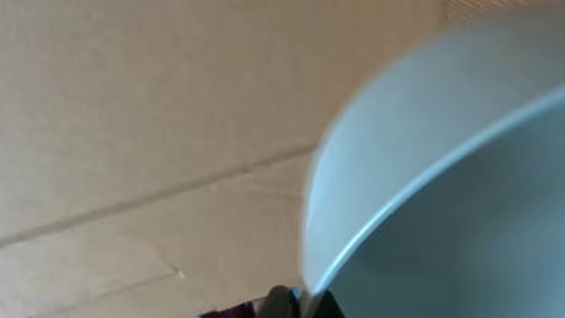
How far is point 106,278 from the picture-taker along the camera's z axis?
0.36 meters

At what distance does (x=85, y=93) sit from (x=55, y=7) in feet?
0.17

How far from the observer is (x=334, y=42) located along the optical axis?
0.31m

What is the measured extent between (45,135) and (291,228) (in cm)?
20.2

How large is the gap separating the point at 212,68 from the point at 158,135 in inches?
2.30

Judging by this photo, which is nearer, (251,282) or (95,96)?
(95,96)

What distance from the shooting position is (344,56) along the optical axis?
1.058 ft

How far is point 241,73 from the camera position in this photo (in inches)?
12.03

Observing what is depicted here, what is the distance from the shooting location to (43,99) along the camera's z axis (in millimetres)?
276

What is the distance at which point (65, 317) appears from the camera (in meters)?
0.38

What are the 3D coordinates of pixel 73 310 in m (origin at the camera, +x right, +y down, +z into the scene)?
(-0.163, 0.118, 0.374)

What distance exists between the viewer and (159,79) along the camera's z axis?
0.29 m

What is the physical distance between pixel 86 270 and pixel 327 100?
219mm

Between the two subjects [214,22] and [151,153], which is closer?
[214,22]

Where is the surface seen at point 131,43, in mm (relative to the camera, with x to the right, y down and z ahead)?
(-88, -68, 273)

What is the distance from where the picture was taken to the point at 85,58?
27.0cm

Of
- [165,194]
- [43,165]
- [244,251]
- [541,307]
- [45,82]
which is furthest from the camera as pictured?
[244,251]

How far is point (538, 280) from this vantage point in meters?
0.14

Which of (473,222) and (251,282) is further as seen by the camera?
(251,282)

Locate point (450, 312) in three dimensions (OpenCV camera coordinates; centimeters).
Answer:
(5.1, 4.7, 14.1)

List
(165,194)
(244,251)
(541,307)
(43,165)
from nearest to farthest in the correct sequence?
1. (541,307)
2. (43,165)
3. (165,194)
4. (244,251)

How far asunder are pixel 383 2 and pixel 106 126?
0.650ft

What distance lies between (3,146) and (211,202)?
141 millimetres
